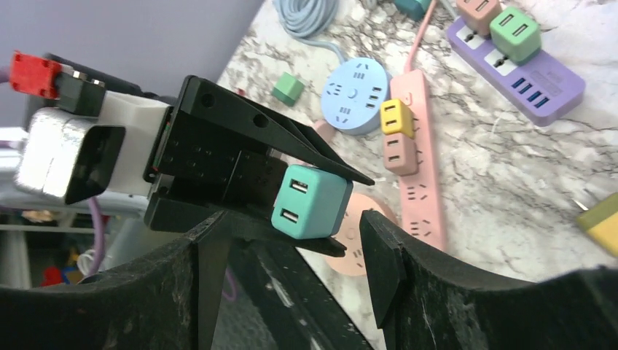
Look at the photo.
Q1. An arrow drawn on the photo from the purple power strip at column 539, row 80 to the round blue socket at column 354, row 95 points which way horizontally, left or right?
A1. left

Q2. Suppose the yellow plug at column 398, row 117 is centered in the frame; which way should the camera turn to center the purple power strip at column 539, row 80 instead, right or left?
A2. right

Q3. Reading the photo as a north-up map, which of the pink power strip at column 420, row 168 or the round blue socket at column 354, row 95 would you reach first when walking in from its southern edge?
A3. the pink power strip

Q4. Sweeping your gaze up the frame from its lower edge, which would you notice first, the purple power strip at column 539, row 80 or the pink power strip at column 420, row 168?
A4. the pink power strip

